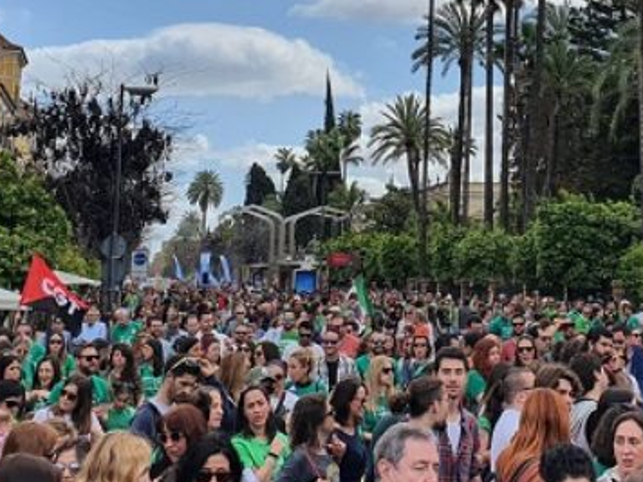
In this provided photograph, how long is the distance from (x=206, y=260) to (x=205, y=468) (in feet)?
204

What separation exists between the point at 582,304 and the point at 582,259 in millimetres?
7586

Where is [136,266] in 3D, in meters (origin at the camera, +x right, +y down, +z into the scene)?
(-6.93, 0.95, 39.61)

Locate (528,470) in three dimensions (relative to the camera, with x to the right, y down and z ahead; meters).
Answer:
(1.02, 1.13, 4.75)

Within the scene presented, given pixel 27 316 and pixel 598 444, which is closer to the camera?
pixel 598 444

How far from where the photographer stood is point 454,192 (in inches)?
2195

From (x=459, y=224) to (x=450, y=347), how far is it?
153ft

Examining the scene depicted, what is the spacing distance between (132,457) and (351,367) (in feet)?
26.3

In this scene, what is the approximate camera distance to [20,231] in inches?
1051

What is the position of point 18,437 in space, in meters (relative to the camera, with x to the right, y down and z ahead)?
(-1.48, 0.98, 5.27)

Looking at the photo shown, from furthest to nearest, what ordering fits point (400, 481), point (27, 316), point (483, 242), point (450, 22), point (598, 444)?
point (450, 22)
point (483, 242)
point (27, 316)
point (598, 444)
point (400, 481)

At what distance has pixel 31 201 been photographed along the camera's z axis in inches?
1089

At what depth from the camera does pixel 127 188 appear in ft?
113

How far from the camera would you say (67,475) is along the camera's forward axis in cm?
577

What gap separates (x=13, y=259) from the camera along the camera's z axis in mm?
26032

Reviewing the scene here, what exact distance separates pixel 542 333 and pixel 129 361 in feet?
23.0

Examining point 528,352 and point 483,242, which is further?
point 483,242

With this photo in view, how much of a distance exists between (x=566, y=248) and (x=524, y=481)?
34.3 metres

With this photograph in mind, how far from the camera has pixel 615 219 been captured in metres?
37.7

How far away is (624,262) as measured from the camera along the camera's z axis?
107ft

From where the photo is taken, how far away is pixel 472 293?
168 ft

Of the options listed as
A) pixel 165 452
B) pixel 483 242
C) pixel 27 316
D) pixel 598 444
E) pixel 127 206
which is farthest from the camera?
pixel 483 242

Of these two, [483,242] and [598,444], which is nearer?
[598,444]
